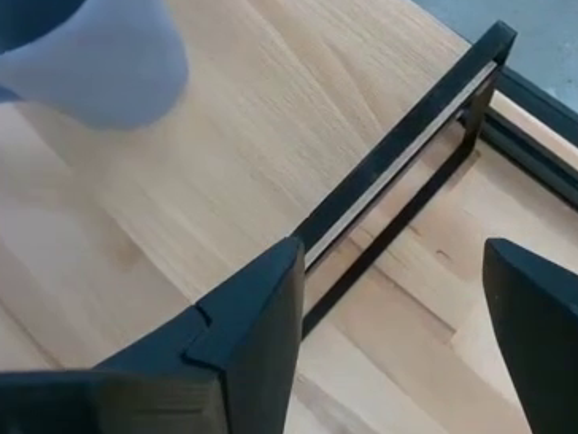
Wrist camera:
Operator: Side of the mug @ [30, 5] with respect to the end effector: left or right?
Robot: Left
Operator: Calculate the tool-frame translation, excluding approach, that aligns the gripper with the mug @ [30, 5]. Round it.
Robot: 17cm left, 4cm up
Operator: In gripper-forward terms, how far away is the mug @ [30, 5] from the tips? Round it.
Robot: 16cm
